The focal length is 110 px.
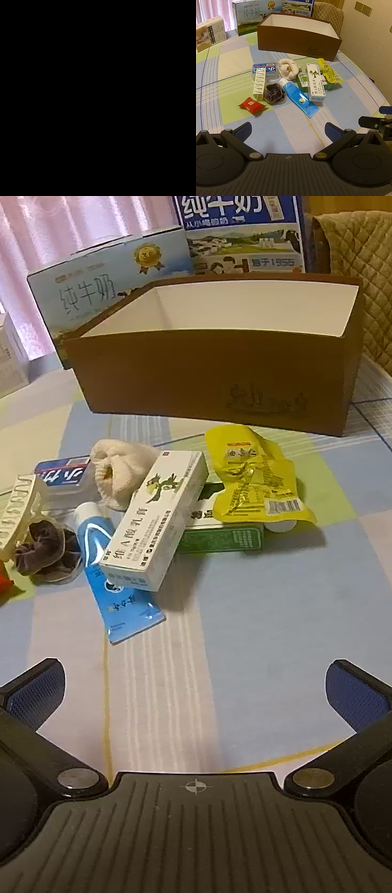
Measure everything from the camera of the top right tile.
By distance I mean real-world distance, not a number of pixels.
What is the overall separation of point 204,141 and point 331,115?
0.308 metres

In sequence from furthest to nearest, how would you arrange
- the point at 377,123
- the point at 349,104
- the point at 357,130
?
the point at 349,104, the point at 357,130, the point at 377,123

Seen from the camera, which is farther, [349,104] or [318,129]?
[349,104]

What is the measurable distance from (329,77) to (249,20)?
20.20 inches

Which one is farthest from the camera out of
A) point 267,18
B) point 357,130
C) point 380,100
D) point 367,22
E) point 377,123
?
point 367,22

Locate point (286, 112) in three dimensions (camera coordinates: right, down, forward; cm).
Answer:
(-2.0, 3.9, 30.0)

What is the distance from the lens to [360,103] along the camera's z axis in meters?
0.357

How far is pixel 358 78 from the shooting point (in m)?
0.438

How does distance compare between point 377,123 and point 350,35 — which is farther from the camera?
point 350,35

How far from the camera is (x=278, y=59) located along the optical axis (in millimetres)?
425

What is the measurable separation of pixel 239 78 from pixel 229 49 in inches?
8.26

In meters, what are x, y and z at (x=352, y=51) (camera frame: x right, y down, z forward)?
(0.580, -0.456, 0.928)

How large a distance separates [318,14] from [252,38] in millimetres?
575

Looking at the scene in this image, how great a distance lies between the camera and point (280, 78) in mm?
371

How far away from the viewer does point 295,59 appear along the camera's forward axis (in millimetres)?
437

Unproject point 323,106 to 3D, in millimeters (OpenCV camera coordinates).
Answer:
(88, 26, 327)

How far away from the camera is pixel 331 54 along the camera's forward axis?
43.6cm

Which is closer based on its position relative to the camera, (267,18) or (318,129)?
(318,129)

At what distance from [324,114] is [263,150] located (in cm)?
19.1

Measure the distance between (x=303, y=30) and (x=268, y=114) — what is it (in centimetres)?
31.8

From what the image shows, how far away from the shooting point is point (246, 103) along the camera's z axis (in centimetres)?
27.1

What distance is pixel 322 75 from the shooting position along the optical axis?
1.175 ft

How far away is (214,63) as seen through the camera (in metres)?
0.369
